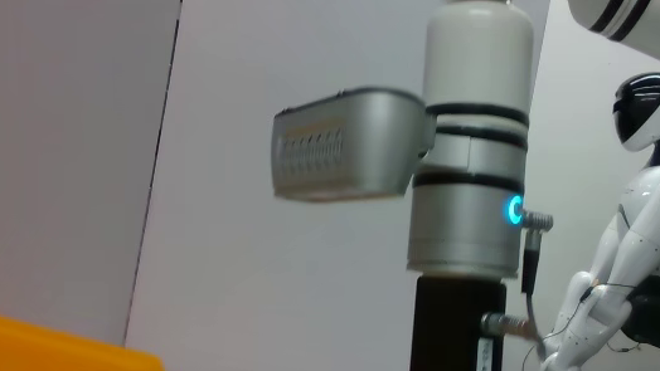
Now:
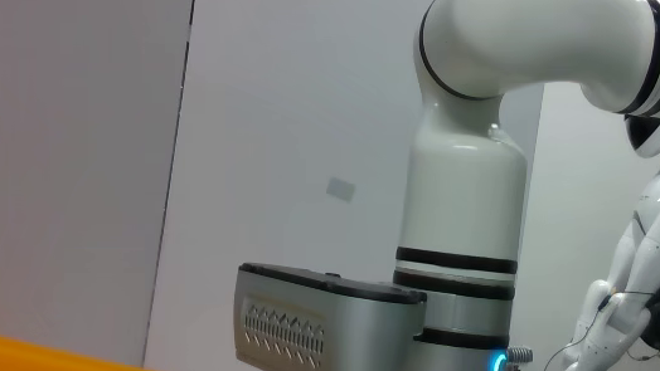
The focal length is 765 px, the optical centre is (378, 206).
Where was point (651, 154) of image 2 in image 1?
[638, 147]
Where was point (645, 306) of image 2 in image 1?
[626, 298]
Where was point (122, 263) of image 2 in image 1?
[106, 241]
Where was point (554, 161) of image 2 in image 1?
[542, 152]
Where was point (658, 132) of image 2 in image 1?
[646, 126]
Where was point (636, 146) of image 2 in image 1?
[624, 139]
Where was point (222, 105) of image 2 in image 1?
[211, 84]
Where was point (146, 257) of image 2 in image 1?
[130, 235]
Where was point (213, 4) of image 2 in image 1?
out of view
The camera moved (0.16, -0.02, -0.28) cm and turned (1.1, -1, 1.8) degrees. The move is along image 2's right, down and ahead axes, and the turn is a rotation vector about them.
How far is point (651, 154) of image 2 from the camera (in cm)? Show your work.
Same point in image 1: (638, 147)
Lens distortion: small
With the camera's turn undone = (638, 147) rotated by (-1.1, 1, -1.8) degrees = (651, 153)
Disparity in y = 153 - 154 = -1 px, too small to triangulate
Estimated depth ≈ 200.3 cm
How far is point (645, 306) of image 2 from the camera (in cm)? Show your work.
Same point in image 1: (626, 298)
Lens distortion: small
With the camera's turn undone = (626, 298) rotated by (-1.1, 1, -1.8) degrees = (644, 305)
Disparity in x = 644 - 645 = -1 px, too small to triangulate
Estimated depth ≈ 183.1 cm
